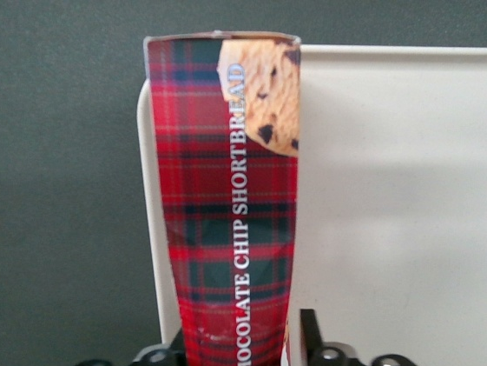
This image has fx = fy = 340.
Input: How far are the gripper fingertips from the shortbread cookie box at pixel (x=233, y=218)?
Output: 8.1 centimetres
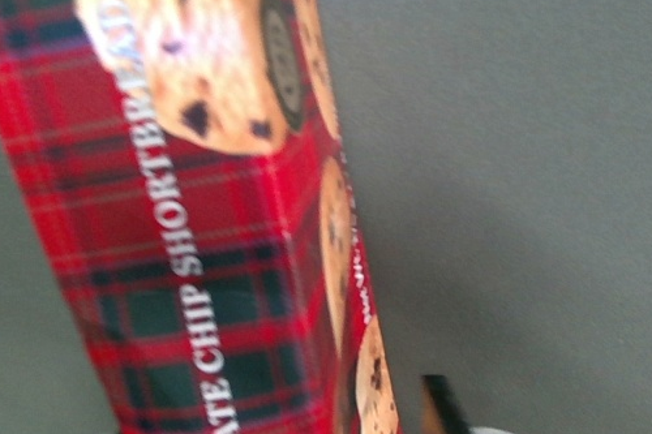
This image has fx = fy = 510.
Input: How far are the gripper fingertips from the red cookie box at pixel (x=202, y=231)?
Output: 10.3 centimetres
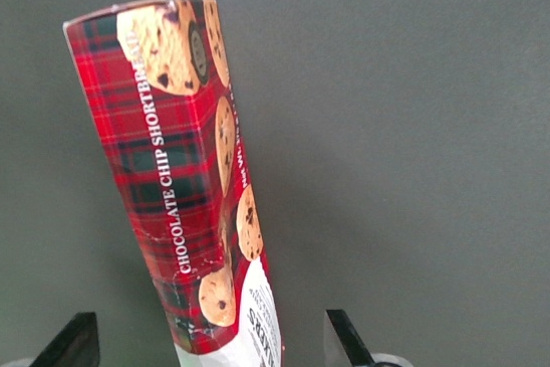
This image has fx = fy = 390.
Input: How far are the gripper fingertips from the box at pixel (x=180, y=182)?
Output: 5.7 centimetres
